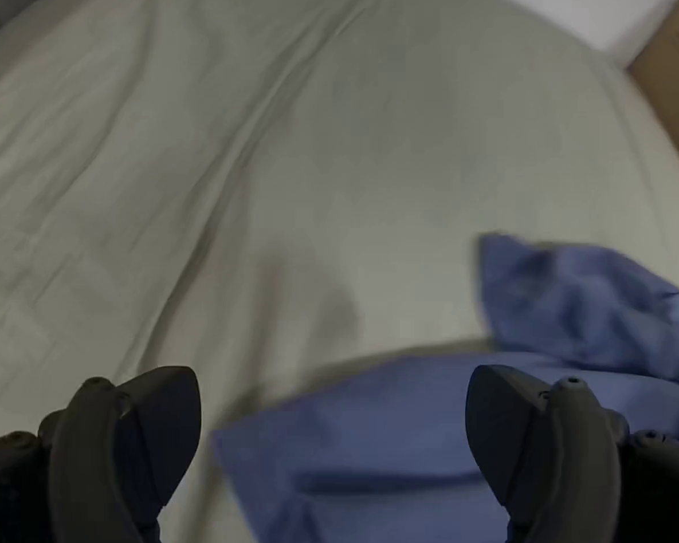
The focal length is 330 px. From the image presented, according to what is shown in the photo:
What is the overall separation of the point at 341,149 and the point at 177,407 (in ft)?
0.842

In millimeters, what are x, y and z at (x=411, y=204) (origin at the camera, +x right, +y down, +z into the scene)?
(63, -57, 274)

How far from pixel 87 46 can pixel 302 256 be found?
1.425 ft

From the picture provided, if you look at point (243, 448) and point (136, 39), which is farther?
point (136, 39)

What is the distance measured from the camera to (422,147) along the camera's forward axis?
0.309 meters

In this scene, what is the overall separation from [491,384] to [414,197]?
0.700 ft

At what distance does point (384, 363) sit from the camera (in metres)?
0.214

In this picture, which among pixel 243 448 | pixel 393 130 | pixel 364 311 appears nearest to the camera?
pixel 243 448

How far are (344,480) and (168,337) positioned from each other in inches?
5.46

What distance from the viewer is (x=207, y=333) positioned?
0.197 metres

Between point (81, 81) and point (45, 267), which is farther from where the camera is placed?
point (81, 81)

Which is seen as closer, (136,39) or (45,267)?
(45,267)

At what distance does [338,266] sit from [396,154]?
136mm

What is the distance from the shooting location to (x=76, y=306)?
0.178 m

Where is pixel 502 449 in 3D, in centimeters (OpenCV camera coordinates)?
(4.6, 5.3, 7.9)

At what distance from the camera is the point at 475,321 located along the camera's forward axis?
241 mm

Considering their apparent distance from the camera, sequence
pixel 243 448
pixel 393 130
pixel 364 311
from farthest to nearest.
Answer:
pixel 393 130 > pixel 364 311 > pixel 243 448

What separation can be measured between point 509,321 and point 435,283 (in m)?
0.073

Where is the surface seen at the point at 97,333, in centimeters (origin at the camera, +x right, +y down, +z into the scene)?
(-15.9, 4.6, 17.6)

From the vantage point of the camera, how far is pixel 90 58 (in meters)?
0.273

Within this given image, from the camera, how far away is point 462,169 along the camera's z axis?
1.016 feet

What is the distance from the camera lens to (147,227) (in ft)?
0.703

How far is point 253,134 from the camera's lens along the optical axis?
27.0 cm
